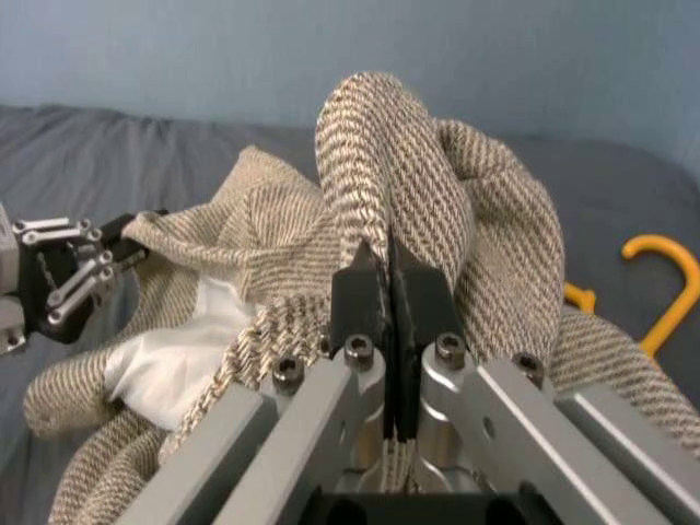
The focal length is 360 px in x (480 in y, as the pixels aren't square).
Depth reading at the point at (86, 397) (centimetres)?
26.2

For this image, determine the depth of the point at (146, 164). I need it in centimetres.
60.1

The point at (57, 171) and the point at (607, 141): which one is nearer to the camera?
point at (607, 141)

